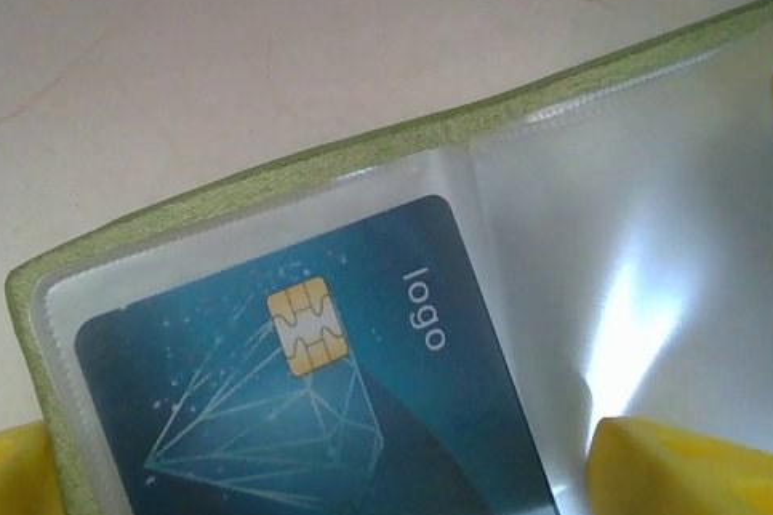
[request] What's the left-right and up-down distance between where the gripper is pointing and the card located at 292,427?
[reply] Left by 6 mm / up by 11 mm.
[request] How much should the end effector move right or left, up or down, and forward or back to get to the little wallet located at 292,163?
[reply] Left by 7 mm / up by 35 mm / forward by 29 mm.
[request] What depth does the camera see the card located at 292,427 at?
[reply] 82 mm.
